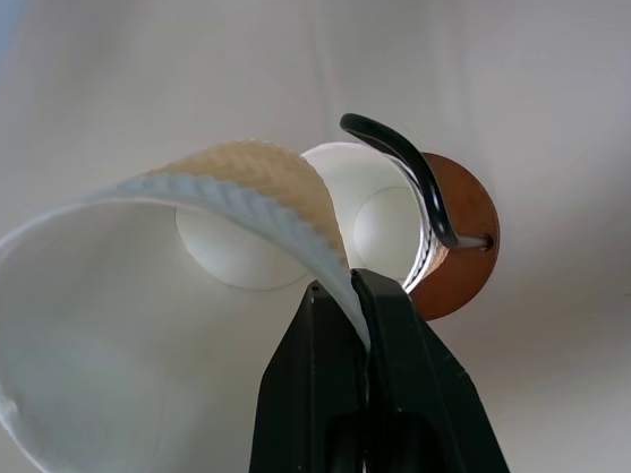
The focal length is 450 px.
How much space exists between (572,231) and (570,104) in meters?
0.066

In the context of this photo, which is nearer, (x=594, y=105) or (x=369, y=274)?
(x=369, y=274)

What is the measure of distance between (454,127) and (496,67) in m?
0.038

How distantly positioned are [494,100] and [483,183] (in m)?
0.046

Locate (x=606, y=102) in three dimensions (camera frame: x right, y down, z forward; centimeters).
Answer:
(14.5, -6.7, 22.8)

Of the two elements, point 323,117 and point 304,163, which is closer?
point 304,163

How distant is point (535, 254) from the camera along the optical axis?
0.792ft

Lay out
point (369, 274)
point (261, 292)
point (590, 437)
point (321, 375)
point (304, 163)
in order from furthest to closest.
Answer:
point (590, 437)
point (261, 292)
point (304, 163)
point (369, 274)
point (321, 375)

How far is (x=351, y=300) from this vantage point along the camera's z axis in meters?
0.072

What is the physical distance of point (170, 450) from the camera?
88 millimetres

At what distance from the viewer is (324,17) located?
0.985 ft

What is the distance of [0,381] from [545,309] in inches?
9.55

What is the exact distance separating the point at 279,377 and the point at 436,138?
23.0cm

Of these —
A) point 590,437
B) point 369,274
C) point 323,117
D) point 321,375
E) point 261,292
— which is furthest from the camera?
point 323,117

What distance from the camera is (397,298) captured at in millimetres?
73

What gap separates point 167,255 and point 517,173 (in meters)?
0.197

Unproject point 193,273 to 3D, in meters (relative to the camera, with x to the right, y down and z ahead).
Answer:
(-0.039, 0.012, 0.140)

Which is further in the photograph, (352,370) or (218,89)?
(218,89)

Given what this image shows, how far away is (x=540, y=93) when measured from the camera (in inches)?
9.49

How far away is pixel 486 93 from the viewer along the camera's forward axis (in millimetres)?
253

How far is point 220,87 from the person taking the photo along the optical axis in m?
0.340

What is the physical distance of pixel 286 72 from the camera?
0.314 metres

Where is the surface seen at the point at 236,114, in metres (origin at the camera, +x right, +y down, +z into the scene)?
(-0.059, -0.091, 0.333)
